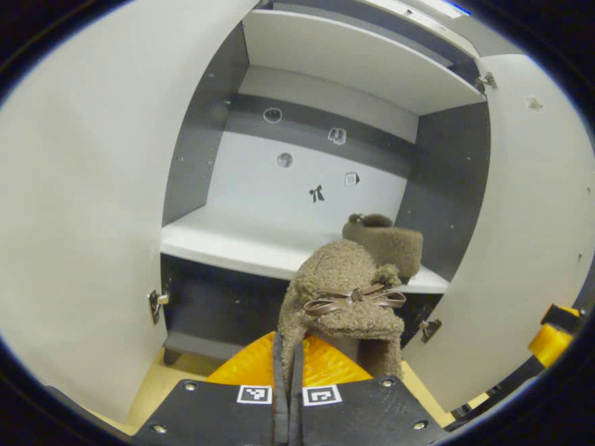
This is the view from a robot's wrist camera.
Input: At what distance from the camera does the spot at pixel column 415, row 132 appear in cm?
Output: About 48.1 cm
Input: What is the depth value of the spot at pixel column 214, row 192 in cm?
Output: About 47.0 cm
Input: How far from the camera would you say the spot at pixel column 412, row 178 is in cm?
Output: About 50.7 cm
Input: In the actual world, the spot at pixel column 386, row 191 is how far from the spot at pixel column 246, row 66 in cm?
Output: About 48.8 cm
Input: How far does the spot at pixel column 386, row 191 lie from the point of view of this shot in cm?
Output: About 51.5 cm
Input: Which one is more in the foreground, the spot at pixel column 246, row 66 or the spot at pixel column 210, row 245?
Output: The spot at pixel column 210, row 245
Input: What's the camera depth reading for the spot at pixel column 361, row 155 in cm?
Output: About 47.8 cm
